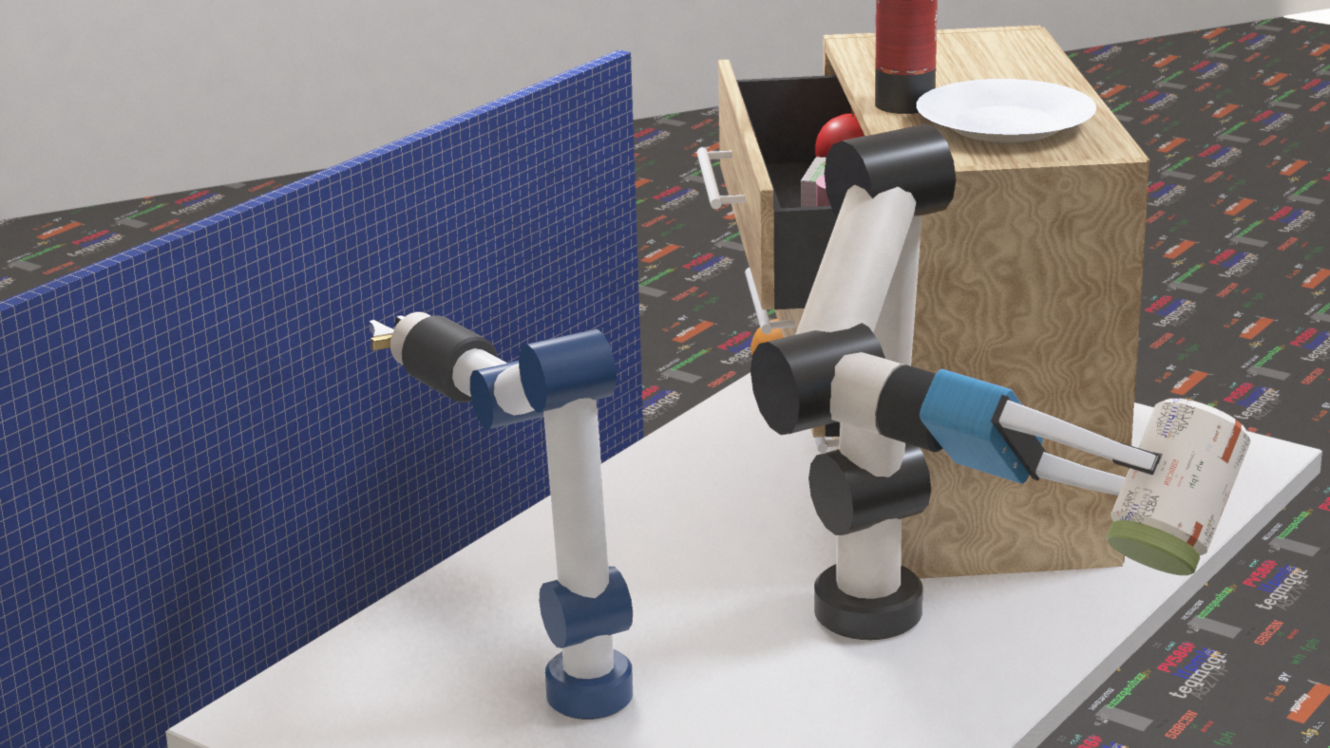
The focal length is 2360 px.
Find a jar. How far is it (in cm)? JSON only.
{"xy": [1179, 487], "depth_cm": 176.1}
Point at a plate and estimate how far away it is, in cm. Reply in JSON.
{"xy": [1006, 109], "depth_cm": 231.4}
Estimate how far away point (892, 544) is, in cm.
222.2
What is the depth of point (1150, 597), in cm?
229.4
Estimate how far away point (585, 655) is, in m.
2.109
